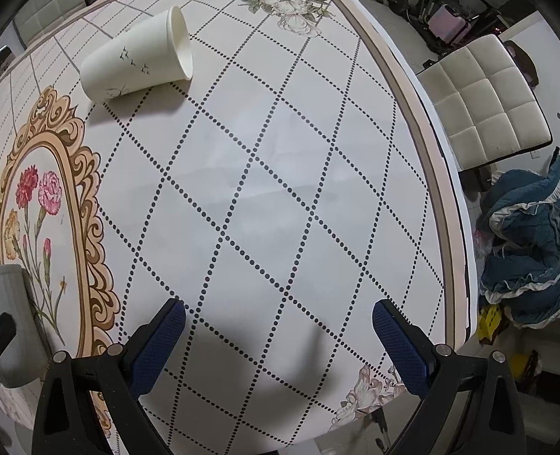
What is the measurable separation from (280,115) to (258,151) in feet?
0.130

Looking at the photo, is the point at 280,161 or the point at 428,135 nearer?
the point at 280,161

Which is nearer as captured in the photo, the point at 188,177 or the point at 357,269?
the point at 188,177

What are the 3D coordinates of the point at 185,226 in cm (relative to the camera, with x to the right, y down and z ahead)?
(-6.7, -0.1, 15.3)

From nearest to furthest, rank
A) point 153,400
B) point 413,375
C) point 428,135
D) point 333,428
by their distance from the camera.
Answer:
point 413,375, point 153,400, point 333,428, point 428,135

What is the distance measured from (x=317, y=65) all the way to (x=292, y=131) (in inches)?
3.65

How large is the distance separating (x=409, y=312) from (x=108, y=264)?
0.266 m

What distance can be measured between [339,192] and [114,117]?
208 mm

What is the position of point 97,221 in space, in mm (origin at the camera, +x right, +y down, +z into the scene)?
(-144, -6, 138)

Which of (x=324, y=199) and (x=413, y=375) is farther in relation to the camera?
(x=324, y=199)

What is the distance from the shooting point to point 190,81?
16.2 cm

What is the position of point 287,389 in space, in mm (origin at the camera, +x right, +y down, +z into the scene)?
(6, 135, 156)

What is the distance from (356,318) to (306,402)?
0.090m

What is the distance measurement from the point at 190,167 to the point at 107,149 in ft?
0.270

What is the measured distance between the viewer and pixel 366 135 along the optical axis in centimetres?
19.0

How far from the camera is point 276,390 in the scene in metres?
0.155

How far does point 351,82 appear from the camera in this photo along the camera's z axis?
0.638 feet

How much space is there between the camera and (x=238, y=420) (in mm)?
146

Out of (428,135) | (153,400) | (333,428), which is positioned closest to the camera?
(153,400)

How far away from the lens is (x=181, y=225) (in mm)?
153

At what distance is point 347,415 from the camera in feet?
0.538

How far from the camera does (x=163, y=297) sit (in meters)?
0.145

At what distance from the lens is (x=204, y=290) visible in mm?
152
